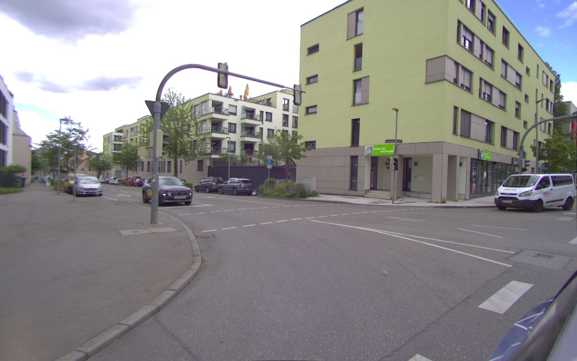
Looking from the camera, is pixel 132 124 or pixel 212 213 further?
pixel 132 124

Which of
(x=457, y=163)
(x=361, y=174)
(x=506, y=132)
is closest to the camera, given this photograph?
(x=457, y=163)

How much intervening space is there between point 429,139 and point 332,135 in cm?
863

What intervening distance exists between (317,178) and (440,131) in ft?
37.6

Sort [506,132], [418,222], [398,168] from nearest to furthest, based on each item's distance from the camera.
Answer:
[418,222], [398,168], [506,132]

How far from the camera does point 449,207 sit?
1751 centimetres

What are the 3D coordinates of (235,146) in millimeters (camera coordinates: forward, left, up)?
(49256, 8068, 4790)

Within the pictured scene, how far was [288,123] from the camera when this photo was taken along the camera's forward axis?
56.7 m

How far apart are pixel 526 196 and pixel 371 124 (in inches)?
448

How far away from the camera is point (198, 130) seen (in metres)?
43.0

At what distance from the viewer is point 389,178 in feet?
84.6

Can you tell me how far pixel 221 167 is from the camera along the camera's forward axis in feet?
140

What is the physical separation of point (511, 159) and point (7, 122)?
56000 millimetres

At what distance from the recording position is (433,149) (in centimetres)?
2013

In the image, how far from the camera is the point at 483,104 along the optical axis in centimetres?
2397

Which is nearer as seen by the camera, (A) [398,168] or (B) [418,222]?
(B) [418,222]

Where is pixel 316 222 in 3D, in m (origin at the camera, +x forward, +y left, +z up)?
(10.25, -1.09, -1.49)

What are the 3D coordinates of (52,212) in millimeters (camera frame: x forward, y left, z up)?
(12071, 9383, -1378)

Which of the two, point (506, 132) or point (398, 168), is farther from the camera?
point (506, 132)

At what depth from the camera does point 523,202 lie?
50.3ft

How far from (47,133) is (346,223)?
127 feet

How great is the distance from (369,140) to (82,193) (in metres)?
23.6

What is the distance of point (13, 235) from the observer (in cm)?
708
